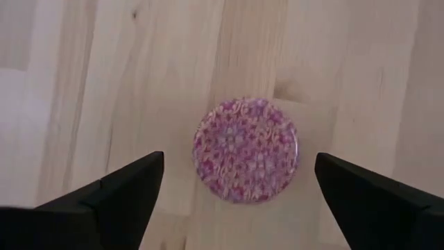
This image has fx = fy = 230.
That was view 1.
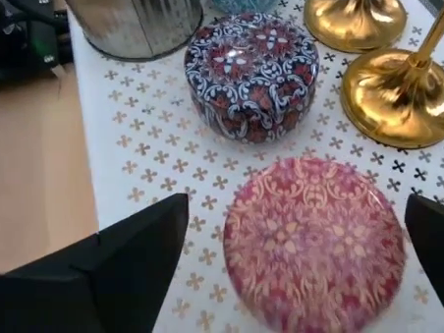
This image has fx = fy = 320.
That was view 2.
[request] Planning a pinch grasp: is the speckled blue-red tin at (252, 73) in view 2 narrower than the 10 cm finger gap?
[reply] Yes
